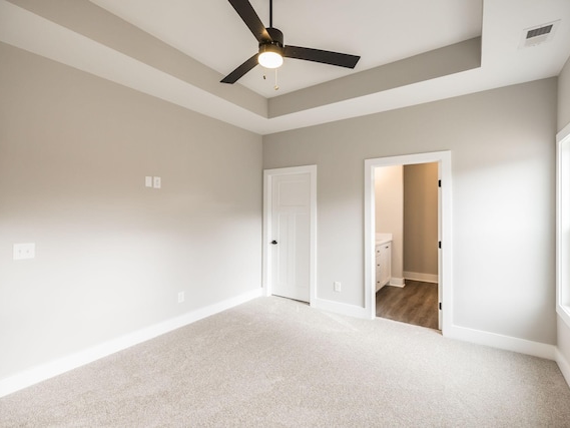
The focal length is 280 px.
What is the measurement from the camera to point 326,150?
3.96 m

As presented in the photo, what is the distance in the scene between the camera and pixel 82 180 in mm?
2576

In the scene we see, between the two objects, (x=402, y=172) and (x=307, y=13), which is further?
(x=402, y=172)

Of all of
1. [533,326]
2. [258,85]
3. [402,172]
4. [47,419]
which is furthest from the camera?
[402,172]

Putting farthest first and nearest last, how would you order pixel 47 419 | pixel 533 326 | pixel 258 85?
pixel 258 85 > pixel 533 326 > pixel 47 419

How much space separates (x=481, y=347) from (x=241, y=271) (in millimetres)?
3057

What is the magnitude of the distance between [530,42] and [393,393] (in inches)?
111

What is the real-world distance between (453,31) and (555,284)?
2.44 metres

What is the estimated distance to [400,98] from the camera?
3.09 metres

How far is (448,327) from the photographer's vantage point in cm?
303

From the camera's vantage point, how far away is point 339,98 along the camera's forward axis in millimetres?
3176

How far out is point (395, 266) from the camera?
5.28m

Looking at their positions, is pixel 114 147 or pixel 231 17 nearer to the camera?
pixel 231 17

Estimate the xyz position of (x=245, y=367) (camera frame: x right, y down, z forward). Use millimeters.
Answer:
(-345, 1362, 2507)

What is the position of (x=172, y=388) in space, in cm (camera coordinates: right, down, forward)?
(-88, 137, 223)

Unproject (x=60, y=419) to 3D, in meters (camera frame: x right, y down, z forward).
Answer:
(-1.49, 1.37, 1.91)

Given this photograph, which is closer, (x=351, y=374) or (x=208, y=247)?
(x=351, y=374)

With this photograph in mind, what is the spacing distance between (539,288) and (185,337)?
360 cm

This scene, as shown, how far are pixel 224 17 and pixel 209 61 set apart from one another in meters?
0.70

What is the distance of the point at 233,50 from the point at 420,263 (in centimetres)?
502

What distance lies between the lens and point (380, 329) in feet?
10.7

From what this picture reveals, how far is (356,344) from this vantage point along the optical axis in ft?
9.56

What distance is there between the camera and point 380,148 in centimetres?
351
